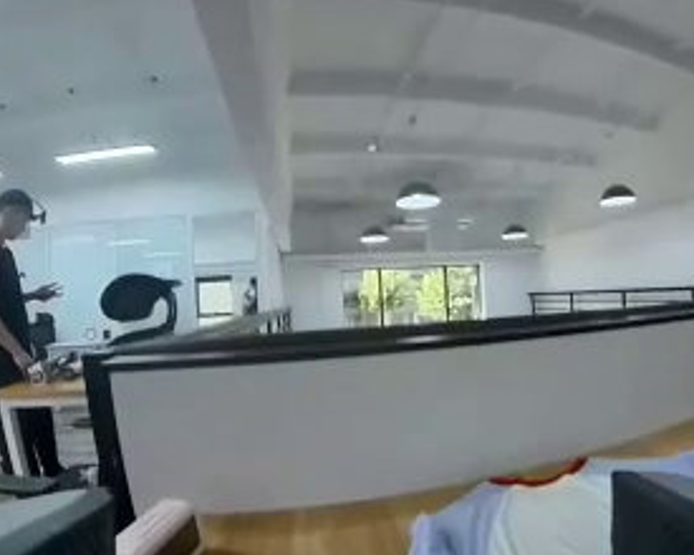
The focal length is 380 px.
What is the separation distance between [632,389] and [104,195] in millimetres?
5844

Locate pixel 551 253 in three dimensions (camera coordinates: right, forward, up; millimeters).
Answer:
(3903, 6754, 500)

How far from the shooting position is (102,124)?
449.5cm

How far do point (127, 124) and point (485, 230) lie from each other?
5838 mm

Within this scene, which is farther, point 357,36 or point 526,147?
point 526,147

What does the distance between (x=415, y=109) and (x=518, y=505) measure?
4979 mm

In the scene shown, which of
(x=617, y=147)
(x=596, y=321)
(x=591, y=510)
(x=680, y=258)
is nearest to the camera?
(x=591, y=510)

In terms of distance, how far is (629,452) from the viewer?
0.564 meters

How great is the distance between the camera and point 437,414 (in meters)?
0.564

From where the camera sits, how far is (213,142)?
5115 millimetres

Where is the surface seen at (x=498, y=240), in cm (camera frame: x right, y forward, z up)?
(269.3, 651.1, 67.8)

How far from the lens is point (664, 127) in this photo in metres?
4.672

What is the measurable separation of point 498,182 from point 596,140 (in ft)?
5.963

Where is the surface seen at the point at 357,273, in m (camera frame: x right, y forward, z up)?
(0.167, 6.263, 0.066)

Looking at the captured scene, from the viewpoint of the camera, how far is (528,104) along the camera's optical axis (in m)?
4.541

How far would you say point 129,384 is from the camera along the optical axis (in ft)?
1.660

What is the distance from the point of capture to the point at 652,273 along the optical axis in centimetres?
506.6

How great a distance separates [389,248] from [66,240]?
4.888 meters

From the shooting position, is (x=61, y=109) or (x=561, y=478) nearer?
(x=561, y=478)

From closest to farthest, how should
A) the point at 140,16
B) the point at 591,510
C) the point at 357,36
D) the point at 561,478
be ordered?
the point at 591,510 → the point at 561,478 → the point at 140,16 → the point at 357,36

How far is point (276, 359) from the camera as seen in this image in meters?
0.536

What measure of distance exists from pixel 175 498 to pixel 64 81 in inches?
193.84

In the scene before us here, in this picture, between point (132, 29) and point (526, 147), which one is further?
point (526, 147)
